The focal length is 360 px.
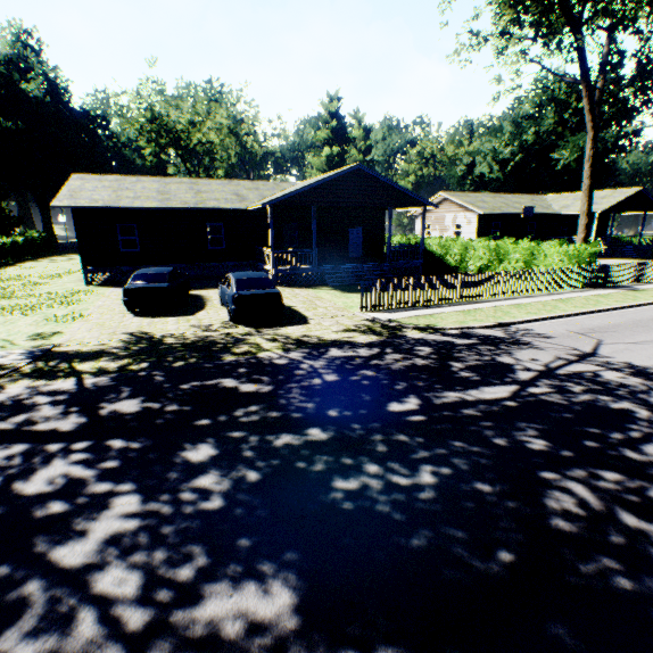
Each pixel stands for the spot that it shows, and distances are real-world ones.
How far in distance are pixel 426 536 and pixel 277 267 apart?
17.8 metres

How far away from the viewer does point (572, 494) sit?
4.74 metres

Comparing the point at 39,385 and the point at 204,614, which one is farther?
the point at 39,385

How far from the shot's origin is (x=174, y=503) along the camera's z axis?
4715 millimetres

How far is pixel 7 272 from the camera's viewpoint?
28.7 meters

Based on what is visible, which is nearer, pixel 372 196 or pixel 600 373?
pixel 600 373

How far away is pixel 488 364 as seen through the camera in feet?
29.8

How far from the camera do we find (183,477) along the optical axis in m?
5.20

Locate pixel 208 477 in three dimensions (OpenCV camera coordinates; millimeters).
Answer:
(-1652, 2114, 5189)

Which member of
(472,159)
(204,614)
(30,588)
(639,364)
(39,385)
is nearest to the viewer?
(204,614)

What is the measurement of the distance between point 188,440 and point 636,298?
19524 millimetres

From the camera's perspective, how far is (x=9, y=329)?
42.1ft

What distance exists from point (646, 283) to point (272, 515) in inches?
981

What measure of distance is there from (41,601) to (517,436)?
253 inches

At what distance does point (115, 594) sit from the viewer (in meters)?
3.58

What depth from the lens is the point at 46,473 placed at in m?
5.31

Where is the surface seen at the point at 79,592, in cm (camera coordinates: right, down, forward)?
(-240, 257, 362)

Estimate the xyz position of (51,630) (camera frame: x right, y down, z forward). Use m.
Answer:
(-2.41, 2.67, 3.28)

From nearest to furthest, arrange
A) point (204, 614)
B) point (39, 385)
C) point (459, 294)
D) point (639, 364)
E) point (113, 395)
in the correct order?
point (204, 614), point (113, 395), point (39, 385), point (639, 364), point (459, 294)

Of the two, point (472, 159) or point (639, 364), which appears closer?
point (639, 364)

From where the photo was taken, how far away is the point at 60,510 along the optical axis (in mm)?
4642

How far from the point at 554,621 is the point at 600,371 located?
7.15 m

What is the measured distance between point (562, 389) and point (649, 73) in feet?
69.2
